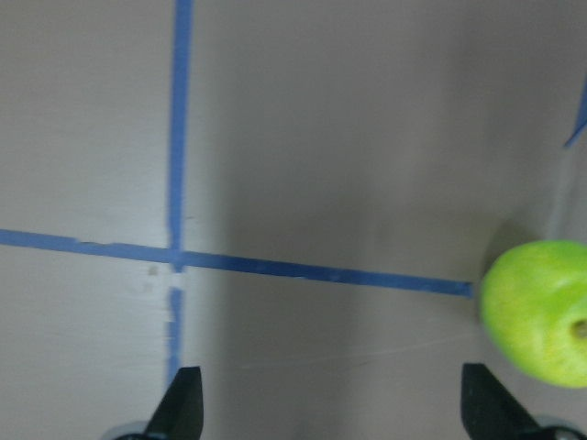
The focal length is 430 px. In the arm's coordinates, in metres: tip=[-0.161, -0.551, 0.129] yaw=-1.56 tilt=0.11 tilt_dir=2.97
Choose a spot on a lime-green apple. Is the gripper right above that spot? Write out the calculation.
Lime-green apple: at (545, 302)
Going straight down, the gripper lands at: (319, 259)
Gap right in the image ≈ 0.128 m
Gap up in the image ≈ -0.009 m
Image right, in the arm's axes = (cos(yaw), sin(yaw)) = (cos(-1.56), sin(-1.56)) = (0.011, -1.000)
Image up, in the arm's axes = (-sin(yaw), cos(yaw)) = (1.000, 0.011)
Move = gap right × image right + gap up × image up = 0.128 × (0.011, -1.000) + (-0.009) × (1.000, 0.011) = (-0.008, -0.128) m
New position = tip + move = (-0.161, -0.551) + (-0.008, -0.128) = (-0.169, -0.679) m
Distance to move = √((-0.008)² + (-0.128)²) = 0.128 m
Lined up (within 0.02 m)? 0.128 ≥ 0.02, so no
